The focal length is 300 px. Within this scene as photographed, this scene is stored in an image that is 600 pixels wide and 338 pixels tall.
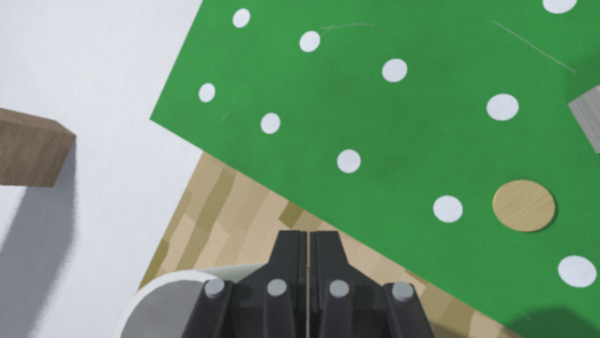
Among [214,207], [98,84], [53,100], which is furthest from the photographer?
[53,100]

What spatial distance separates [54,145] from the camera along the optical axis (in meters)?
1.14

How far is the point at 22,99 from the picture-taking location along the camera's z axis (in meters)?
1.34

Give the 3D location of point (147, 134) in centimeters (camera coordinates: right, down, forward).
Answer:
(-53.7, -12.1, 106.2)

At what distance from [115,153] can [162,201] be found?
11.42 inches

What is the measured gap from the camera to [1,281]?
126.4 centimetres

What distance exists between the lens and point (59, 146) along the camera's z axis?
45.59 inches

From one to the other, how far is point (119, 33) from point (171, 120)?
122.4cm

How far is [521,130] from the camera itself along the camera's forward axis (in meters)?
0.14

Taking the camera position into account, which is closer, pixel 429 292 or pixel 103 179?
pixel 429 292

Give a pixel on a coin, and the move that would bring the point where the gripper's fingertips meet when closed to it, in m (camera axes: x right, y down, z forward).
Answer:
(523, 206), offset (0.100, -0.010, 0.040)

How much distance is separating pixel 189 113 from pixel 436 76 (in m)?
0.16

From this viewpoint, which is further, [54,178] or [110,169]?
[54,178]

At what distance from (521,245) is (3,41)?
2.11 metres

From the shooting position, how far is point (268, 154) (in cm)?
19.0

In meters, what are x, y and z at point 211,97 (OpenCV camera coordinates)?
(-0.062, -0.050, 0.210)

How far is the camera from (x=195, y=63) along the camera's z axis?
21.8 centimetres

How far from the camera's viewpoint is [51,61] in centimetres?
129.8
